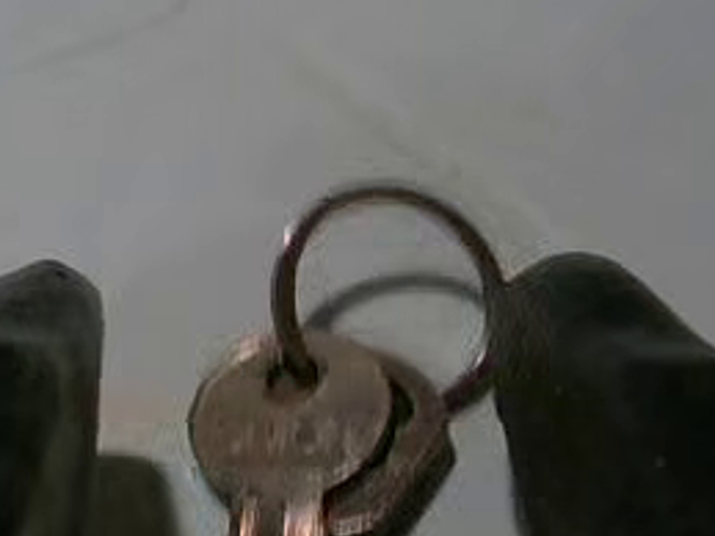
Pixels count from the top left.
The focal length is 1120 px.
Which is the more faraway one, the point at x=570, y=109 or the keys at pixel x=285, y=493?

The point at x=570, y=109, I'd say.

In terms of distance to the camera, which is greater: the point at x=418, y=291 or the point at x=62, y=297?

My answer is the point at x=418, y=291.

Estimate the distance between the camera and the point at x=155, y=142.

Approximately 15.0 centimetres.

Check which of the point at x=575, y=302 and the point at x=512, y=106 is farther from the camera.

the point at x=512, y=106

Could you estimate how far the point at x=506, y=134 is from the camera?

Around 15.4 centimetres.

